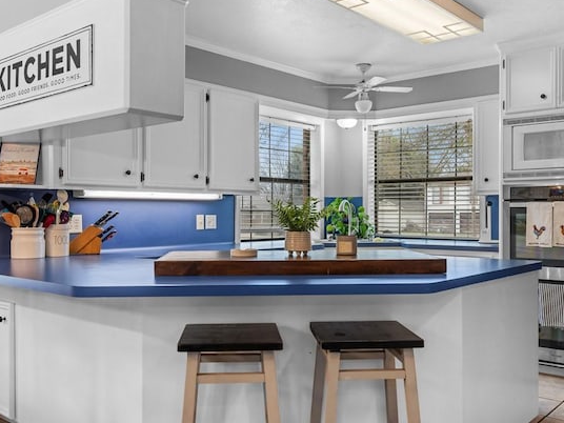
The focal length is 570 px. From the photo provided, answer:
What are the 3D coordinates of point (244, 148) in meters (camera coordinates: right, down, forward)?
(-0.31, -0.52, 4.70)

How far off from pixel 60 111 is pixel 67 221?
130cm

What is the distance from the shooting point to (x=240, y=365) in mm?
2417

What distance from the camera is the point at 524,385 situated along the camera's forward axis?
3.03 metres

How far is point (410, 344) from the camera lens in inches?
82.1

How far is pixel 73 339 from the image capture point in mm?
2668

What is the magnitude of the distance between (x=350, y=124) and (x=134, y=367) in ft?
11.3

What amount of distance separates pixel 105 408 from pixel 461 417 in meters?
1.58

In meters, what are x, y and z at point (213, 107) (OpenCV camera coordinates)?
(-0.55, -0.82, 4.47)

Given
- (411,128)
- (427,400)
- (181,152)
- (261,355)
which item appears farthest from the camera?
(411,128)

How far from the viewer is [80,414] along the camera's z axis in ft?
8.66

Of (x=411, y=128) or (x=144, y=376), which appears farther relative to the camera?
(x=411, y=128)

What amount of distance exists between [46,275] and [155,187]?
1559 mm

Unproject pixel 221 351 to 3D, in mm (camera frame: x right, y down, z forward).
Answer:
(-221, 514, 2068)

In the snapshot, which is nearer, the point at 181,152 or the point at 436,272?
the point at 436,272

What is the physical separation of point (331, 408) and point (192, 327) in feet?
2.07

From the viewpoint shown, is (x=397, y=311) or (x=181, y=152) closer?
(x=397, y=311)

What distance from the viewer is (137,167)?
3.94 m

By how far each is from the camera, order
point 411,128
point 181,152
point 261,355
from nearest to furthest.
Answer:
1. point 261,355
2. point 181,152
3. point 411,128

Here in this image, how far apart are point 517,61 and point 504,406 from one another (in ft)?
9.00

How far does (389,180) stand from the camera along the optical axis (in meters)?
5.78

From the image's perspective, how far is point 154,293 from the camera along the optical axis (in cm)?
215

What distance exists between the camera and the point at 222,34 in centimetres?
432
